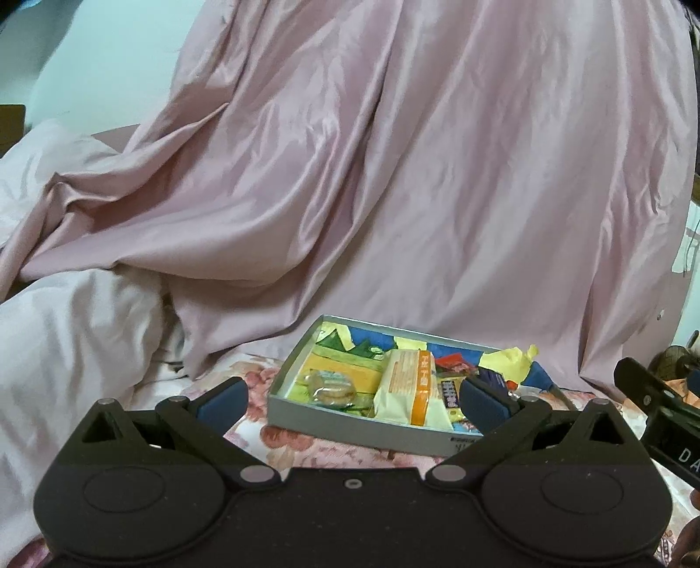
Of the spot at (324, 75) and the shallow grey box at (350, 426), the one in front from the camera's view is the shallow grey box at (350, 426).
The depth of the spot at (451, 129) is 49.4 centimeters.
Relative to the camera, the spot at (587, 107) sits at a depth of 37.4 centimeters.
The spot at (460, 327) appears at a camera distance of 56.5 centimeters.
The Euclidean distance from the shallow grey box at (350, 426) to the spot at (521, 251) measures 41.4 centimeters.
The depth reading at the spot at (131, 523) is 3.6 centimeters.
